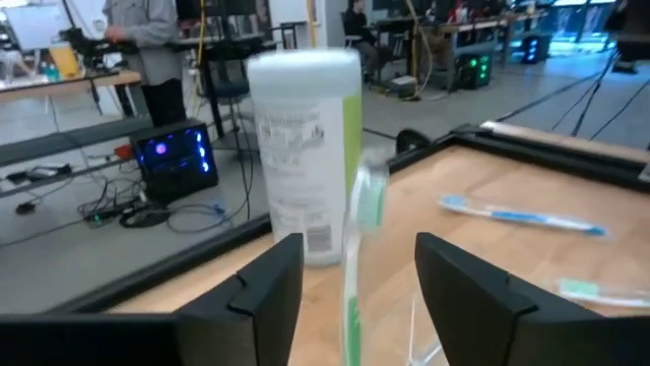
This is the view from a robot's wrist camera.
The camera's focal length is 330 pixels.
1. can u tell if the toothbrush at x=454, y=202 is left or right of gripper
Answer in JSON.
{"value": "right"}
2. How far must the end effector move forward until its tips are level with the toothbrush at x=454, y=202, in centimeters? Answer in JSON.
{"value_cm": 31.1}
